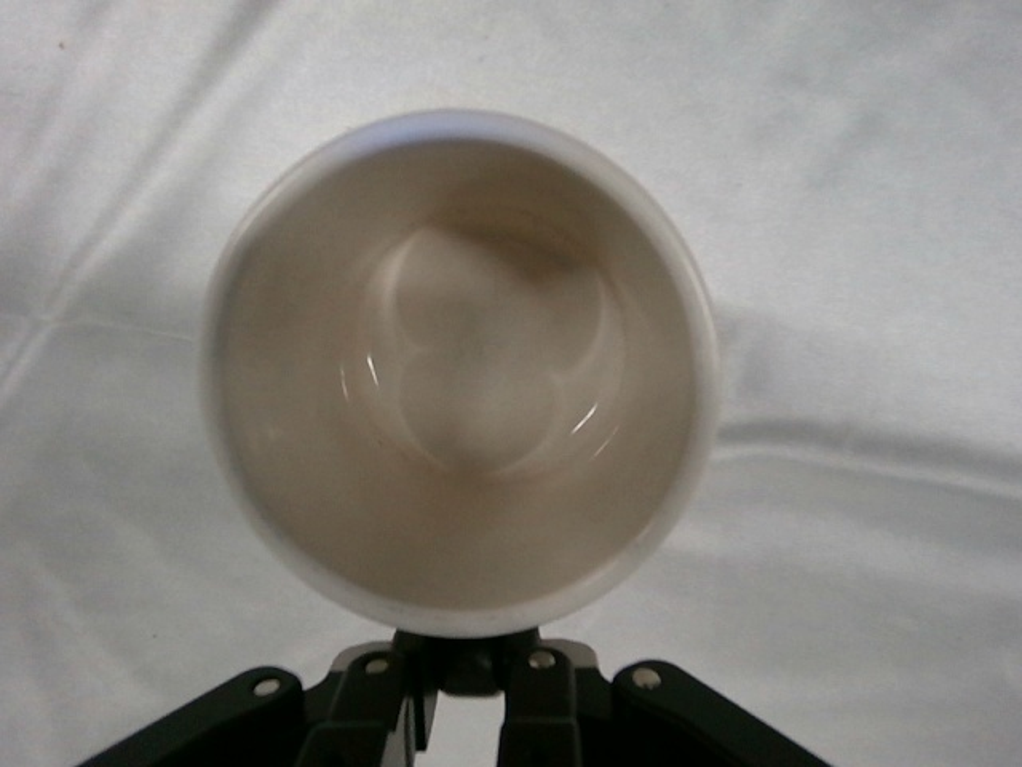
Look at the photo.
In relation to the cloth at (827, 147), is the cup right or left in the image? left
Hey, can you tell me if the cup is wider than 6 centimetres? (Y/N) Y
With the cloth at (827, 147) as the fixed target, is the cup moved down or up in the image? up
